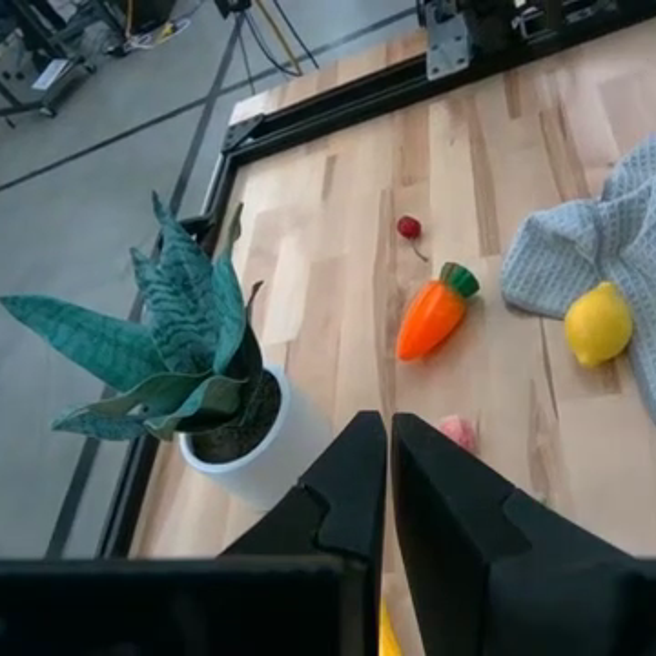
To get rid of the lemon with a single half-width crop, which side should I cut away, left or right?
right
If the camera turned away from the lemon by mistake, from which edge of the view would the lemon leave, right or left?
right
